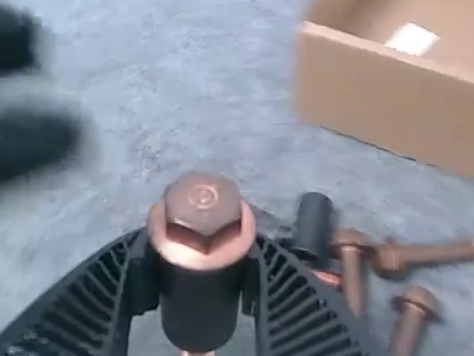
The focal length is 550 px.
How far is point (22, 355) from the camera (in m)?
0.085
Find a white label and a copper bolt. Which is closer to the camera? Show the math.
White label: pixel (414, 40), depth: about 37.2 cm
Copper bolt: pixel (393, 258), depth: about 25.8 cm
Compare the depths: 25.8 < 37.2
Answer: copper bolt
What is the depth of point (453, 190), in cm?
30.0
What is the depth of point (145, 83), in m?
0.356
